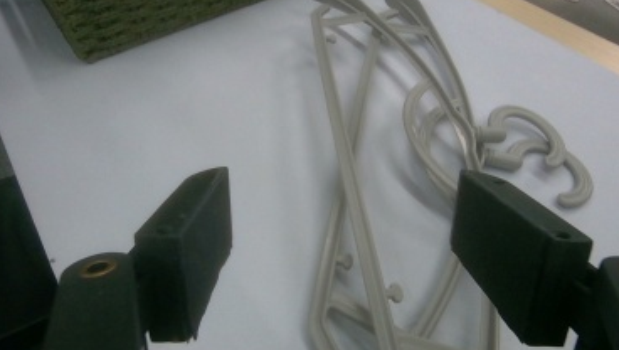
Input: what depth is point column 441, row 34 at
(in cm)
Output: 38.8 cm
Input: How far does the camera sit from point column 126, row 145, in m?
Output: 0.286 m
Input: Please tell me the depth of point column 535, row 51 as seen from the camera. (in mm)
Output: 375 mm
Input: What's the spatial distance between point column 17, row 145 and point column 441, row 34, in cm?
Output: 40.6 cm
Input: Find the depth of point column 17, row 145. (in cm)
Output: 28.3 cm
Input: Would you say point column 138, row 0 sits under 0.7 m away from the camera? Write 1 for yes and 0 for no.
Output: 1
